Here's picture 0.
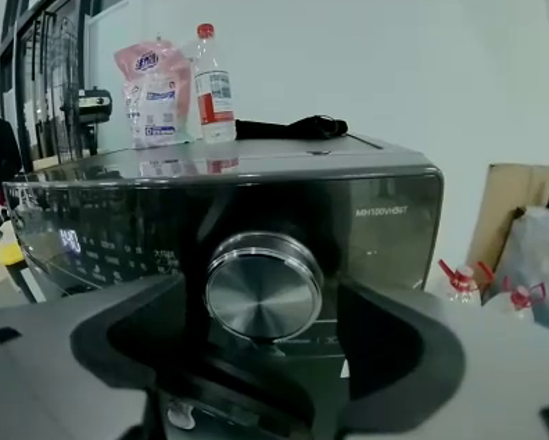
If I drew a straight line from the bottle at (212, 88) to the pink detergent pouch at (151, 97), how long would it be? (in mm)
Around 178 millimetres.
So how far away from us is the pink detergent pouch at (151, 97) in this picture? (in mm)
Around 357 millimetres.
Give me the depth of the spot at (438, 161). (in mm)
Around 728 millimetres.
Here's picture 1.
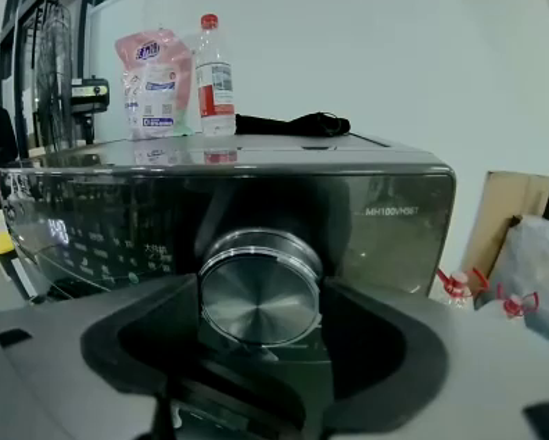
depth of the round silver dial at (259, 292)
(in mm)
Around 93 millimetres.
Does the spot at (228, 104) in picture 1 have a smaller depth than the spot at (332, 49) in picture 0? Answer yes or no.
Yes.
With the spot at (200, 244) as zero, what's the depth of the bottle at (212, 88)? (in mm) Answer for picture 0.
Around 180 millimetres.
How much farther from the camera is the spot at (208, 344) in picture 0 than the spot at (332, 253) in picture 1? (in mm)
30 millimetres.
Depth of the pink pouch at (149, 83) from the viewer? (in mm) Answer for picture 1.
Around 336 millimetres.
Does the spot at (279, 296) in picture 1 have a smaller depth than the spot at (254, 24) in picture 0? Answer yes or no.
Yes.
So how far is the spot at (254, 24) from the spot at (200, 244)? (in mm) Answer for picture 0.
Around 913 millimetres.
